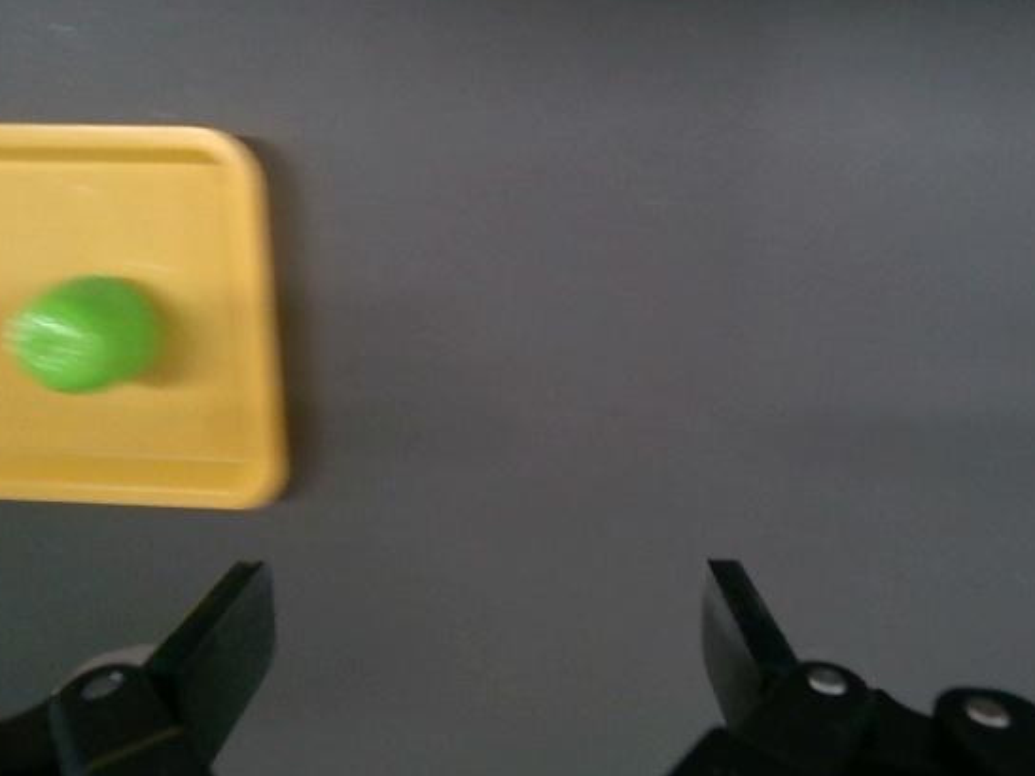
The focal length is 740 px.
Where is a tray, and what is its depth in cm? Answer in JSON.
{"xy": [197, 211], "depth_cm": 49.4}
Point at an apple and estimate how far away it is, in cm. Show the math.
Location: (84, 332)
Edges: (67, 283), (103, 389)
Apparent span = sqrt((103 - 67)^2 + (389 - 283)^2) = 112 px
Physical span ≈ 7.3 cm
Distance from the camera = focal length * physical span / apparent span = 740 * 7.3 / 112 = 48.2 cm
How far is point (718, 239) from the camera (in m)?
0.482
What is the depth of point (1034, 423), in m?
0.504
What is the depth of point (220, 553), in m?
0.560
